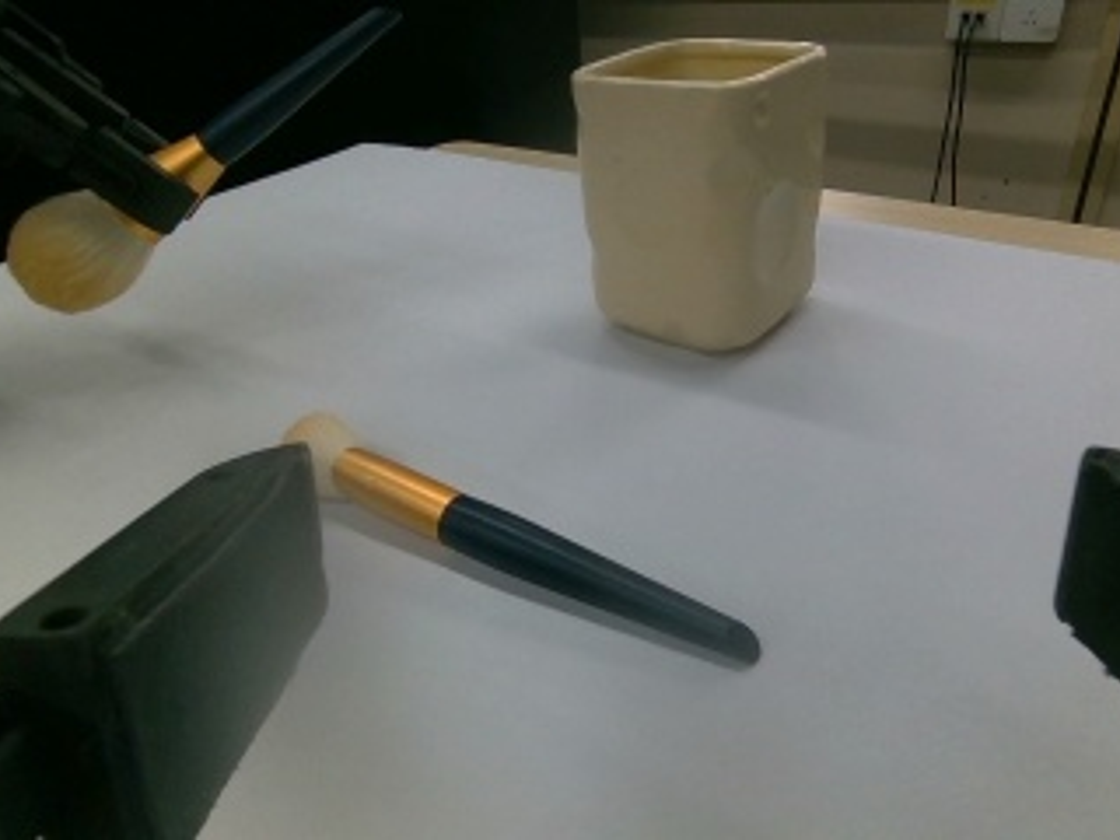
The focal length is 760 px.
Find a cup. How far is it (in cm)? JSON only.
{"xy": [698, 106], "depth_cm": 25.8}
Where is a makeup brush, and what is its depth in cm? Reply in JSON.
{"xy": [509, 544], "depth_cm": 21.9}
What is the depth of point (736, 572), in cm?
21.9
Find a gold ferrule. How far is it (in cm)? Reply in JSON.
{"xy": [393, 491], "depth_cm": 23.7}
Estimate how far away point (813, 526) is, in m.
0.23
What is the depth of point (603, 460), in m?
0.27
